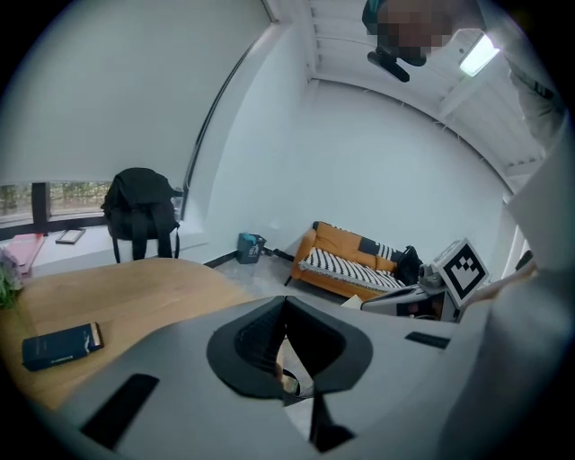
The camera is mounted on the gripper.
[INFO] the point at (247, 199) distance to camera: 1.25 m.
[INFO] the point at (395, 252) depth from viewpoint: 1.38 m.
[INFO] est. distance the point at (336, 258) to the point at (247, 199): 1.02 m.
